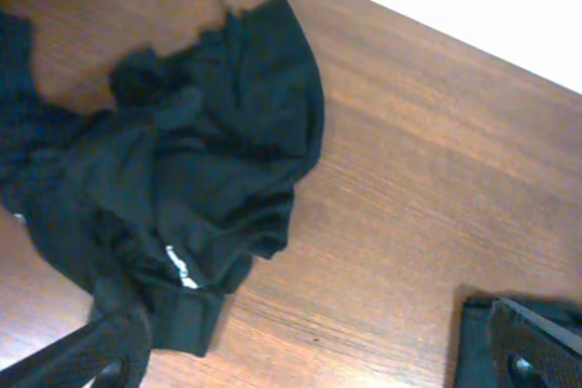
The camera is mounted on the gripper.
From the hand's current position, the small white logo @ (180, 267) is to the left.
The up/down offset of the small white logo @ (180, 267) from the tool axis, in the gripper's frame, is 13cm down.
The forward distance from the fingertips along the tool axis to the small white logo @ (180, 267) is 19cm.
